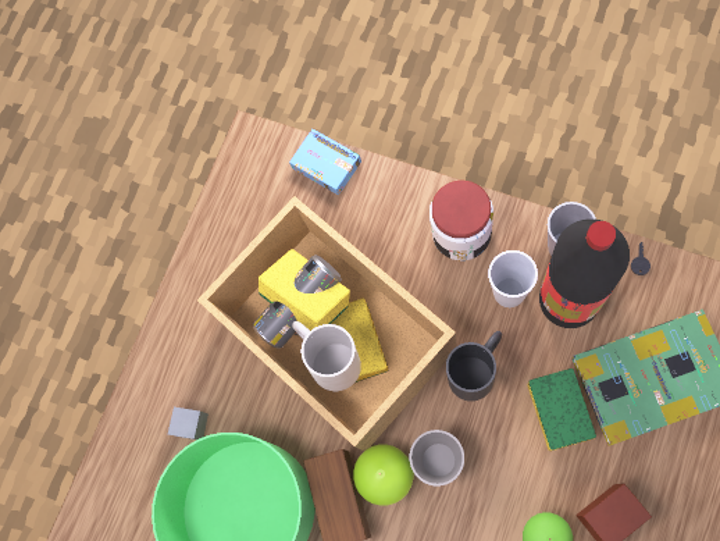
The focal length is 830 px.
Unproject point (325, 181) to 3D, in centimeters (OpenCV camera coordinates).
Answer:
(-5.2, -13.7, 128.2)

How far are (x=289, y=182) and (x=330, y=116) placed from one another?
0.779 meters

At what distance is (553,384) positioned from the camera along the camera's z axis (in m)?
1.150

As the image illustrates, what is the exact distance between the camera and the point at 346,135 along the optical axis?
2.038 meters

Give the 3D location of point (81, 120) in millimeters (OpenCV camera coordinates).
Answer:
(-713, -384, 2145)

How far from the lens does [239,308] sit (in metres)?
1.271

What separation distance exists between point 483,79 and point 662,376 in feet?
3.549

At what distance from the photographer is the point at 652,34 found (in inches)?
78.97

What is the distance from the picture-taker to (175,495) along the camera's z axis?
1.165 m

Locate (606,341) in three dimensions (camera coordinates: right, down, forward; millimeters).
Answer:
(355, 102, 1190)

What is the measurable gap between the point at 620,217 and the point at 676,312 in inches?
29.32

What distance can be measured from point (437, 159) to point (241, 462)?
1.020 meters

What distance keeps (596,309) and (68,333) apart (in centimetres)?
135.0

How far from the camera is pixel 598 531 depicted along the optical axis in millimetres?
1047

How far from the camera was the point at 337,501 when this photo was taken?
111.8 centimetres

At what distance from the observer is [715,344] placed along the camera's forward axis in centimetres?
114.8

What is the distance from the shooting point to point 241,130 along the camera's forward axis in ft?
4.442

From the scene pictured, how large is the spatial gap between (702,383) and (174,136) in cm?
142.8
